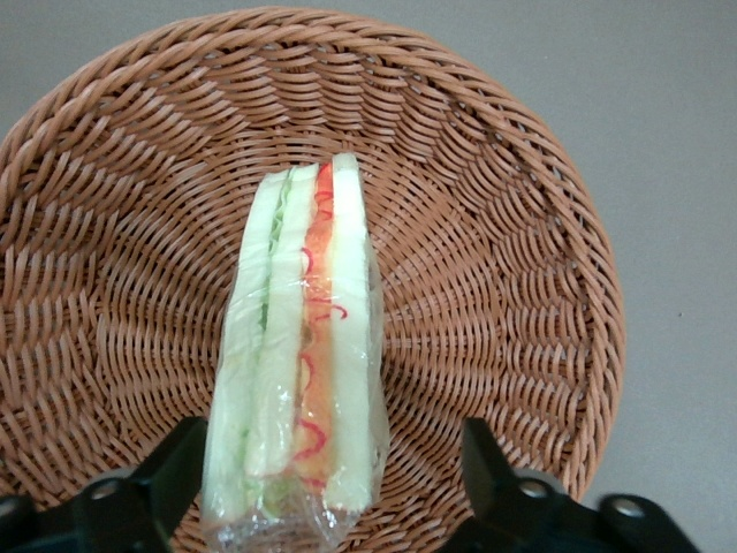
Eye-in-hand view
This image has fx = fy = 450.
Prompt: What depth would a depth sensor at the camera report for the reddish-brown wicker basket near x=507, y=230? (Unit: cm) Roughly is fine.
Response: Around 22 cm.

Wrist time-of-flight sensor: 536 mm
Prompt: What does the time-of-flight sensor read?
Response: 536 mm

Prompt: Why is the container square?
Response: It isn't; it's round.

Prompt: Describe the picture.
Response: A wrapped sandwich lies in a round brown wicker basket on a grey surface, with two black gripper fingers at the bottom edge.

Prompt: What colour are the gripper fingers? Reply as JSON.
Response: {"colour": "black"}

